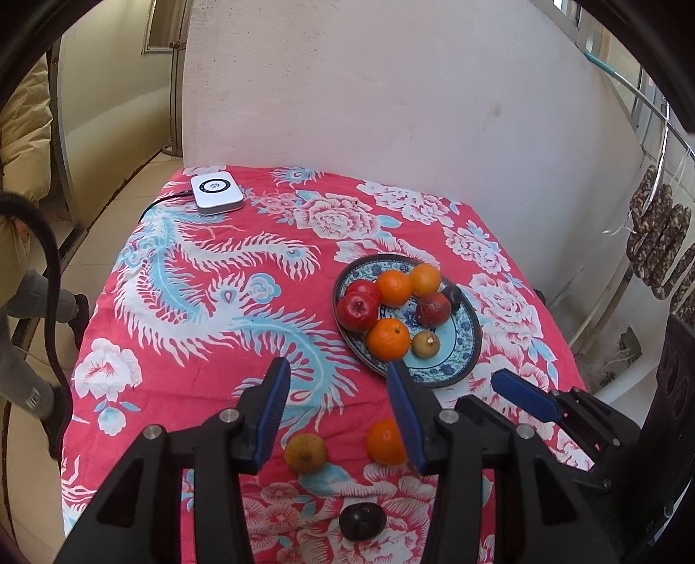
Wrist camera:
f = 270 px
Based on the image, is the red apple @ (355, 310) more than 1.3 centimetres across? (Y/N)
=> Y.
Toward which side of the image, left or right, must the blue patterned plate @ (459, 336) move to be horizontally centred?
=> Left.
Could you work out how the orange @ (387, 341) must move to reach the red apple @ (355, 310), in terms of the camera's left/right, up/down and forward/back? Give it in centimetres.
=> Left by 2.3 centimetres; up by 2.3 centimetres; back by 0.1 centimetres.
